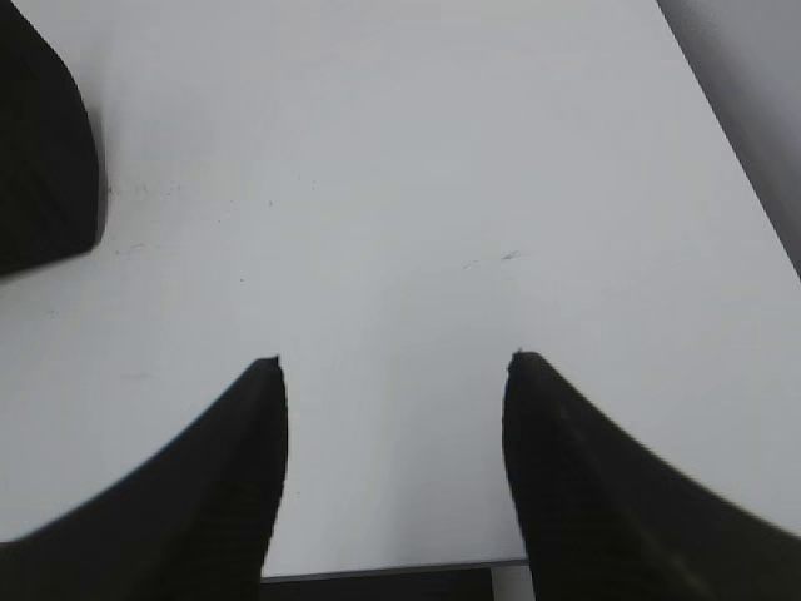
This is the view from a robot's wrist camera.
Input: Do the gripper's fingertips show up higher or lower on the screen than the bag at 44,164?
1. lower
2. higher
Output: 1
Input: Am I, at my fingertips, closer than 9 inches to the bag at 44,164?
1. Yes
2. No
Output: 2
